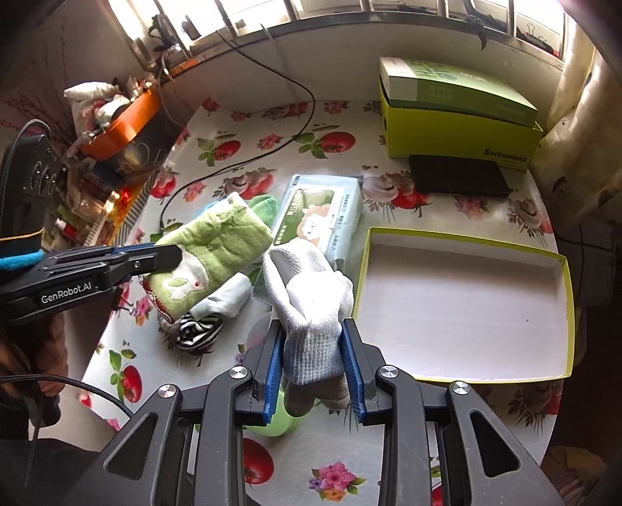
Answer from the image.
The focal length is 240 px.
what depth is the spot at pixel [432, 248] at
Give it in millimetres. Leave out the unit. 262
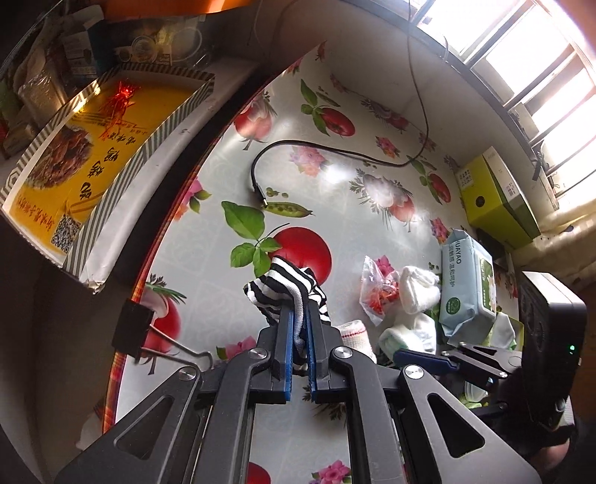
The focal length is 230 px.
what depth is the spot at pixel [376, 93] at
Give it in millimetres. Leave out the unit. 384
